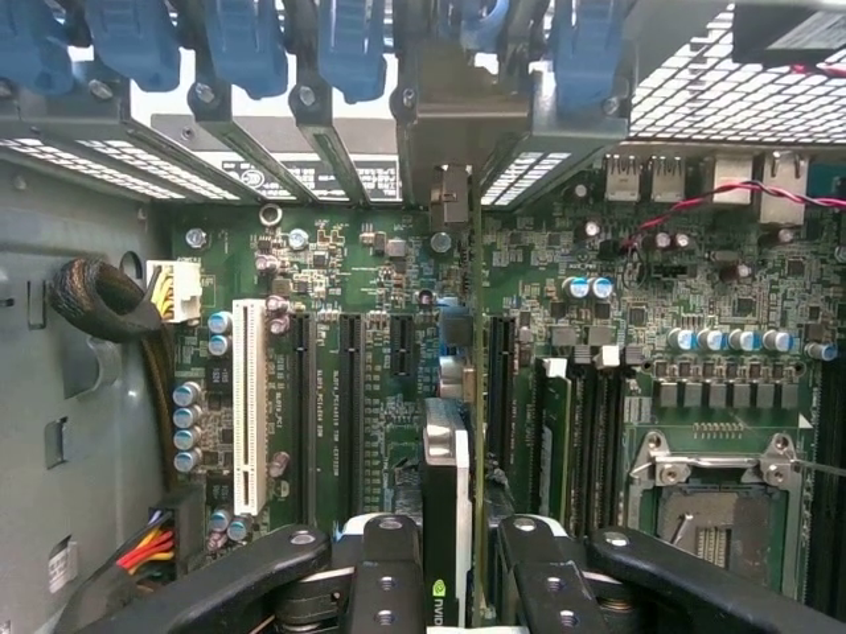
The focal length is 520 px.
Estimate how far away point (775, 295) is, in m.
0.218
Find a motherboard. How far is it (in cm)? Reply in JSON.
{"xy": [653, 359], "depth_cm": 21.9}
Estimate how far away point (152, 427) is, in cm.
21.2
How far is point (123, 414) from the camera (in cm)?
19.3
